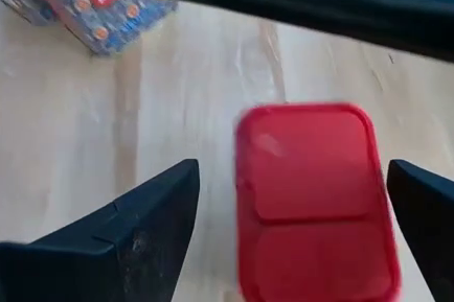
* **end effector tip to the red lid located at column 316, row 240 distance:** 22 millimetres
